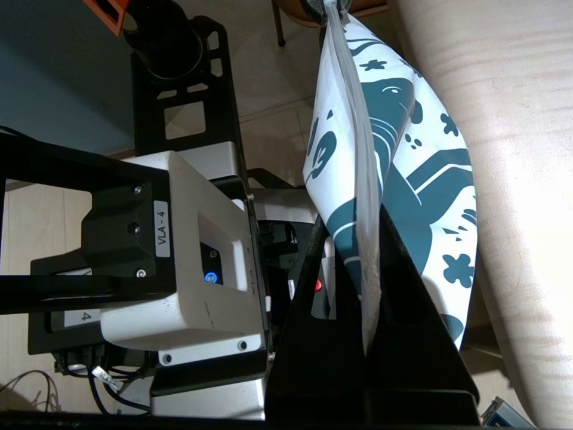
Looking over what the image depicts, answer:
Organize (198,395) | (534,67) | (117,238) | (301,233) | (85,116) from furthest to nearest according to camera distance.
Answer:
(85,116)
(301,233)
(198,395)
(534,67)
(117,238)

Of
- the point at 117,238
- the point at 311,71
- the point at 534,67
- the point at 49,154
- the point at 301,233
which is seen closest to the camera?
the point at 49,154

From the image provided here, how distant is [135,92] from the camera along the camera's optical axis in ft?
2.018

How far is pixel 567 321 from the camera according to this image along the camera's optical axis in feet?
0.820

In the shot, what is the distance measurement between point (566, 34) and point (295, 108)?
101.0cm

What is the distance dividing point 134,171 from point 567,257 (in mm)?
316

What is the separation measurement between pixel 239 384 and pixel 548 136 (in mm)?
415

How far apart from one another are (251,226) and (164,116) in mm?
227

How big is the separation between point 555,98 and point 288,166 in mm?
955

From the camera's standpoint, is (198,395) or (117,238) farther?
(198,395)

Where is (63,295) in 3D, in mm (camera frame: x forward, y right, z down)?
(219, -121, 44)

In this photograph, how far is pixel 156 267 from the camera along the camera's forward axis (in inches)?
10.39

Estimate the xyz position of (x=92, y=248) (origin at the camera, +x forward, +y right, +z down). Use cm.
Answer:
(26.8, -13.0, 2.2)

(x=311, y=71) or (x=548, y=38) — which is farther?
(x=311, y=71)

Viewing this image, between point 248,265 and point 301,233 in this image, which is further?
point 301,233

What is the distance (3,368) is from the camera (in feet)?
4.097

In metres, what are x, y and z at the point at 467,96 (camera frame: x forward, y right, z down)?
(0.310, 0.153, -0.100)

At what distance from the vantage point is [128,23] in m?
0.516

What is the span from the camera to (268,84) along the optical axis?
132.0cm

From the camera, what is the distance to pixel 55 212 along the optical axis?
1.376 meters

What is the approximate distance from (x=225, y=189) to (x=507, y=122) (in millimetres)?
371

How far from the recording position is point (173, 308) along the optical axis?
268mm

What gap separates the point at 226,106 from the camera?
585 millimetres
